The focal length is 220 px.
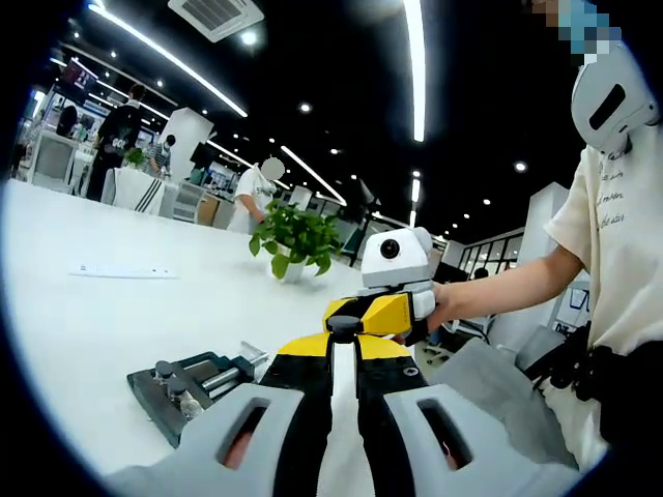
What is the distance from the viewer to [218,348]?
0.913 feet

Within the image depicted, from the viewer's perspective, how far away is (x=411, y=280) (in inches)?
8.78

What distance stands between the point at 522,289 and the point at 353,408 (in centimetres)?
31.5

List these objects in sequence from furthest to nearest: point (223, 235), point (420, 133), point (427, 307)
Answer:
point (420, 133) → point (223, 235) → point (427, 307)

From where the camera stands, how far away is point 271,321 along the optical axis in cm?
45.6

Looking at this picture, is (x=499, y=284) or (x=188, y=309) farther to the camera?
(x=188, y=309)

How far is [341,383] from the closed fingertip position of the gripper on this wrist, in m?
0.277

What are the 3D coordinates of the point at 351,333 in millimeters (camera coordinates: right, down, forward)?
(7, 53, 116)

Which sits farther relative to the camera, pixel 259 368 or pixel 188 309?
pixel 188 309

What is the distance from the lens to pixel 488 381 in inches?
9.33

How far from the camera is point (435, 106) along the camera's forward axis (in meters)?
2.344

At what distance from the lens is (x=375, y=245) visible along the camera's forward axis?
0.824 ft

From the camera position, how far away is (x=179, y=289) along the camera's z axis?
0.378 meters

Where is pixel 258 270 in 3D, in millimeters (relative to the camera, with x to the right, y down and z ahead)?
(-306, 113, 788)

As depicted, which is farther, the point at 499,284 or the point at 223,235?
the point at 223,235

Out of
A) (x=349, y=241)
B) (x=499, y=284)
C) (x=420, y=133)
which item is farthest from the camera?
(x=420, y=133)

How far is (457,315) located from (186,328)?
421 millimetres

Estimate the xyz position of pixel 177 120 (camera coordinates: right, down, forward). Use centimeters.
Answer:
(-381.1, -283.8, 353.2)

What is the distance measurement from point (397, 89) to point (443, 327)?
315.2 cm

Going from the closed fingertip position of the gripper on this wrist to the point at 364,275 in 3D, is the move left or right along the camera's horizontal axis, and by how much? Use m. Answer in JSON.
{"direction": "right", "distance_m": 0.025}

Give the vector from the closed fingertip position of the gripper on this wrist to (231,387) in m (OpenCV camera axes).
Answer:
(-0.132, 0.117, 0.080)

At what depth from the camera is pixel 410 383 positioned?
0.064m

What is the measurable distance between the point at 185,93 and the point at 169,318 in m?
5.967

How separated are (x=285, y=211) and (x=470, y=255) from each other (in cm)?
613.1

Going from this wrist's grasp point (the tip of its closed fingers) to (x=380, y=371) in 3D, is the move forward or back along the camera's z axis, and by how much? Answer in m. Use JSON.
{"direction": "back", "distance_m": 0.041}

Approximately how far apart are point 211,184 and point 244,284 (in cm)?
564.3

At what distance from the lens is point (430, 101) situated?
2310mm
